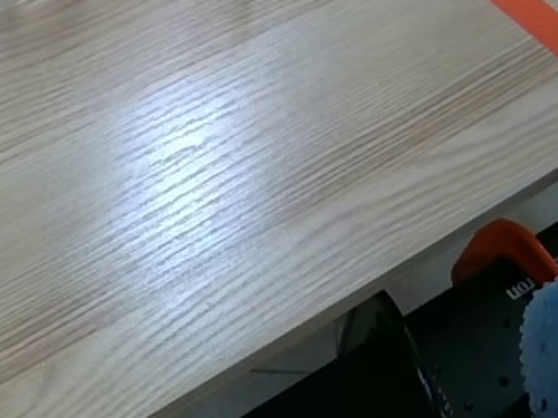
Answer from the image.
Q: How much distance separates the camera from point (x=478, y=388)? [inches]
A: 19.5
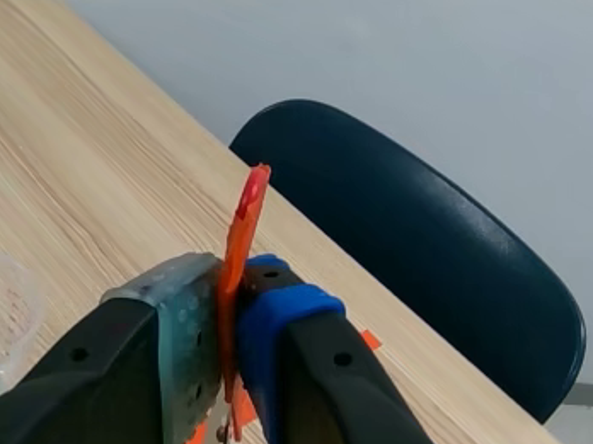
Q: How much distance separates the camera from point (x=414, y=104)? [inches]
A: 42.9
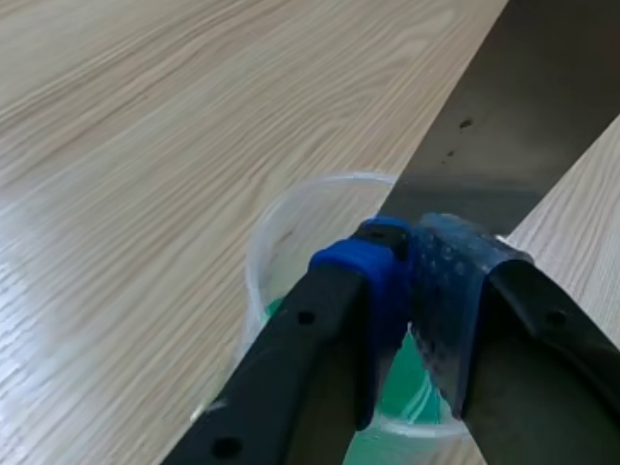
Q: How much distance separates the camera from point (x=197, y=297)? [inches]
A: 11.1
